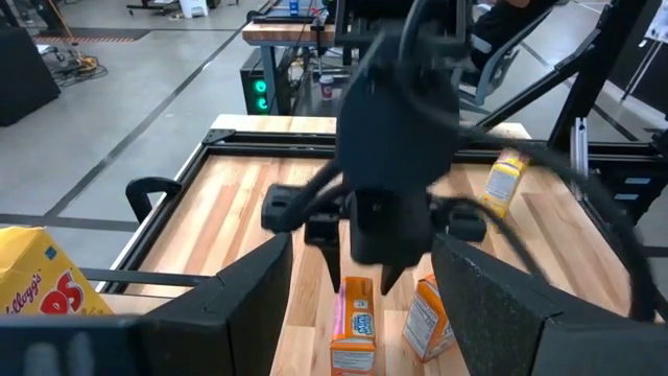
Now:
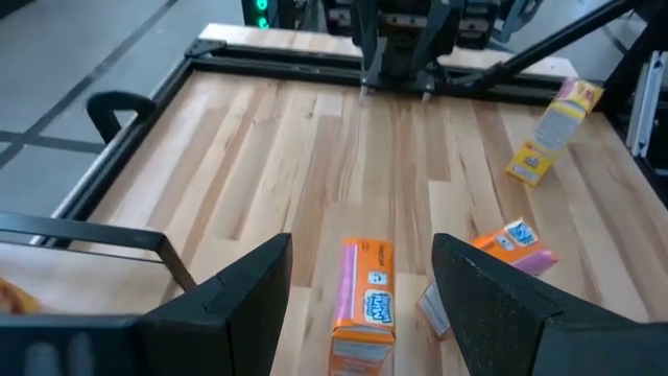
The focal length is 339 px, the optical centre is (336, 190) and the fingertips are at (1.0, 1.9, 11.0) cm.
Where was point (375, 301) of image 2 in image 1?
[360, 320]
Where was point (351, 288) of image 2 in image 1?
[342, 312]
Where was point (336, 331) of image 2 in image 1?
[333, 344]
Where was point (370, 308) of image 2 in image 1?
[356, 325]
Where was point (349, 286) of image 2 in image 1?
[340, 311]
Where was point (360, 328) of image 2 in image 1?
[349, 339]
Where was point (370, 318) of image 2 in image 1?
[356, 331]
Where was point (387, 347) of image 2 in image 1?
[371, 354]
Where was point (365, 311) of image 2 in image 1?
[353, 327]
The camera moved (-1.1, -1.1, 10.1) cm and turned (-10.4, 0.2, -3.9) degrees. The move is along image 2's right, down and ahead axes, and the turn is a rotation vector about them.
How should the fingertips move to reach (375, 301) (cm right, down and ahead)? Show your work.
Match in image 1: (360, 320)
Lens distortion: small
Without the rotation = (360, 320) rotated by (10.4, -0.2, 3.9) degrees = (351, 255)
Shift in y = 255 - 301 = -46 px
Pixels from centre = 255 - 190 = 65 px
Depth = (focal length · move down - pixels from centre · move ahead) / shift = (339 · (-1.1) - 65 · 10.1) / (-46) = (-372.9 - 656.5) / (-46) = -1029.4 / (-46) = 22.4 cm
Right of the camera = (x - centre x) · depth / focal length = (375 - 336) · 22.4 / 339 = 2.6 cm
Down from the camera = (y - centre y) · depth / focal length = (301 - 190) · 22.4 / 339 = 7.3 cm
From the fingertips = (right, down, depth) - fingertips = (2.6, 7.3, 22.4) - (1.0, 1.9, 11.0) = (1.6, 5.4, 11.4) cm
Between the fingers? no
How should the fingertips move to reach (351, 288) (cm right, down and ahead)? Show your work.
Match in image 1: (342, 312)
Lens distortion: small
Without the rotation = (342, 312) rotated by (10.4, -0.2, 3.9) degrees = (335, 246)
Shift in y = 246 - 288 = -42 px
Pixels from centre = 246 - 190 = 56 px
Depth = (focal length · move down - pixels from centre · move ahead) / shift = (339 · (-1.1) - 56 · 10.1) / (-42) = (-372.9 - 565.6) / (-42) = -938.5 / (-42) = 22.3 cm
Right of the camera = (x - centre x) · depth / focal length = (351 - 336) · 22.3 / 339 = 1.0 cm
Down from the camera = (y - centre y) · depth / focal length = (288 - 190) · 22.3 / 339 = 6.4 cm
From the fingertips = (right, down, depth) - fingertips = (1.0, 6.4, 22.3) - (1.0, 1.9, 11.0) = (0.0, 4.5, 11.3) cm
Between the fingers? no
